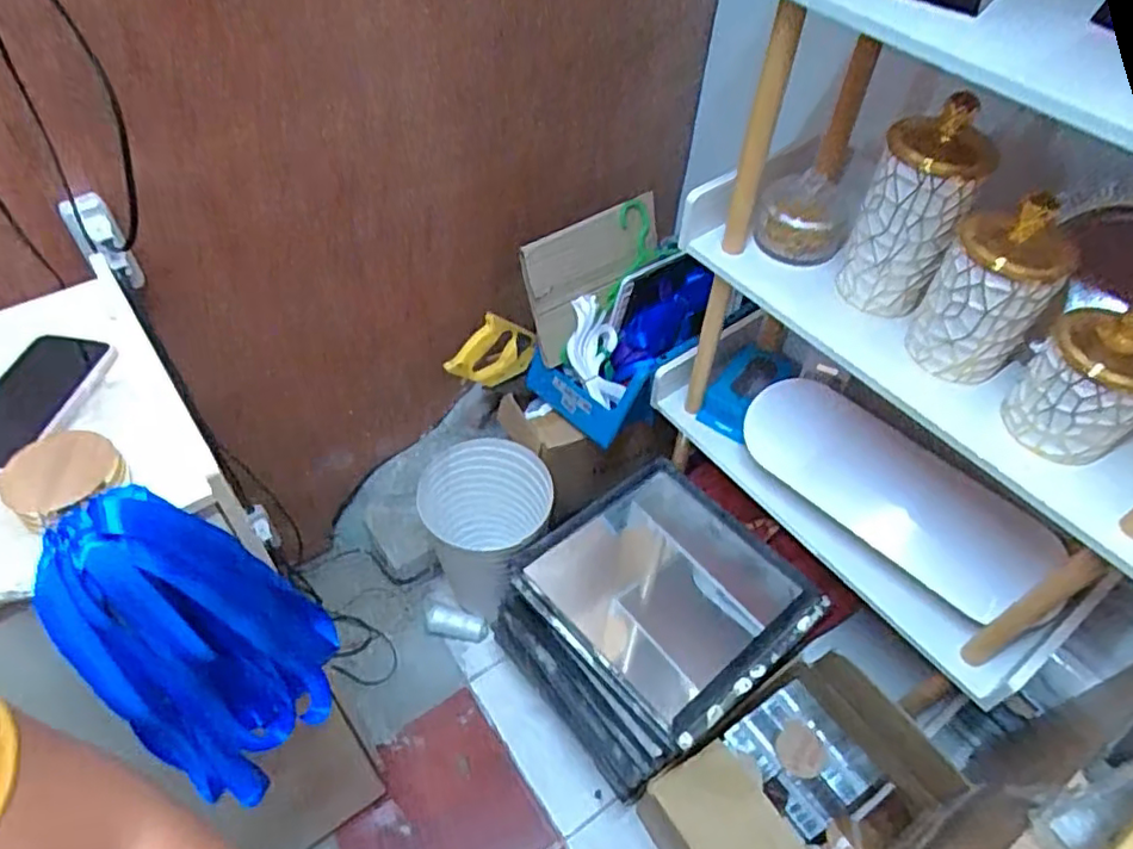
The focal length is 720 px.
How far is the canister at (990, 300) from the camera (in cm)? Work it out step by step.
Endpoints: (1049, 193), (938, 378)
Physical size: about 21.2 cm
Size in the image = sqrt((1049 - 938)^2 + (378 - 193)^2) = 216 px
Depth = focal length * physical size / size in the image = 720 * 21.2 / 216 = 70.7 cm
